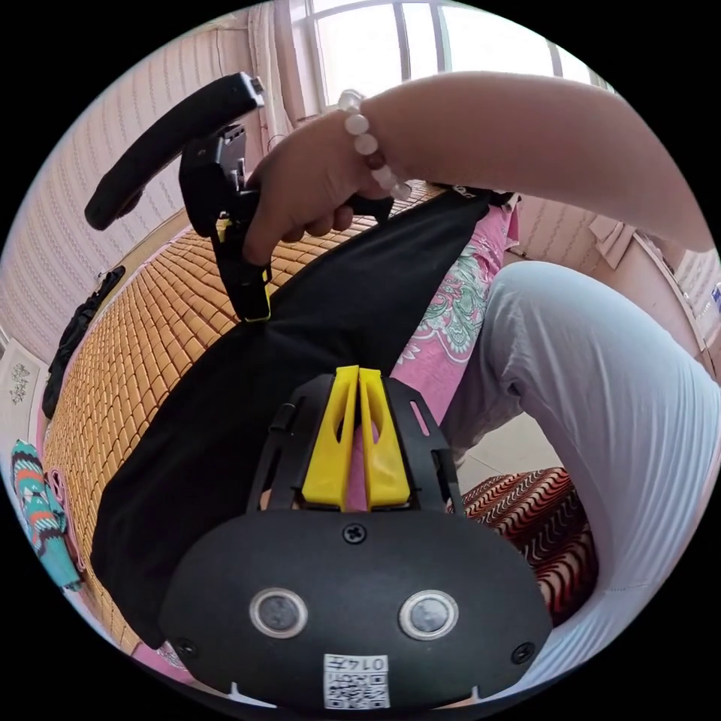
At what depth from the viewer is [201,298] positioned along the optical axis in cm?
30.6

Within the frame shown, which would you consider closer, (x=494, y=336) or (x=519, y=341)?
(x=519, y=341)

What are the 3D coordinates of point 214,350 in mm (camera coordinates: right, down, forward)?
(-166, -20, 203)

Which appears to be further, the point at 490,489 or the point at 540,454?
the point at 540,454

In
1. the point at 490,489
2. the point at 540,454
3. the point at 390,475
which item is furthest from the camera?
the point at 540,454

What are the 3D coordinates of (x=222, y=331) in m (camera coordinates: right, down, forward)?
(-0.193, -0.051, 0.252)

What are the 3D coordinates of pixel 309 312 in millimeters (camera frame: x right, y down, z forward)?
(-61, -64, 233)

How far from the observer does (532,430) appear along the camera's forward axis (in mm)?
731

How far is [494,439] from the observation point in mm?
733

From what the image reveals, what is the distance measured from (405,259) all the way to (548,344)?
0.717 feet

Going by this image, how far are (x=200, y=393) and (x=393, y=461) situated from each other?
0.682ft

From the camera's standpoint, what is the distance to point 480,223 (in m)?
0.36

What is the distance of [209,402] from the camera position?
17.4 centimetres

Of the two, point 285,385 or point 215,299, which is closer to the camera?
point 285,385

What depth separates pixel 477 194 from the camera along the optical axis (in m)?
0.43

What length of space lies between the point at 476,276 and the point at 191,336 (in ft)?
1.50

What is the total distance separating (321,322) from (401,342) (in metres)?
0.09

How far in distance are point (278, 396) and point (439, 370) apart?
16.7cm

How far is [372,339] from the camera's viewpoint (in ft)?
0.71

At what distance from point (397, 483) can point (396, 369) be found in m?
0.15

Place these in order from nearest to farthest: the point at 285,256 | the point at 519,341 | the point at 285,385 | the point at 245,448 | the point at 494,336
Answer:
the point at 245,448 → the point at 285,385 → the point at 519,341 → the point at 494,336 → the point at 285,256

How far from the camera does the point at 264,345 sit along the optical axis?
0.20m

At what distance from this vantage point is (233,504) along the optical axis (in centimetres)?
12.9
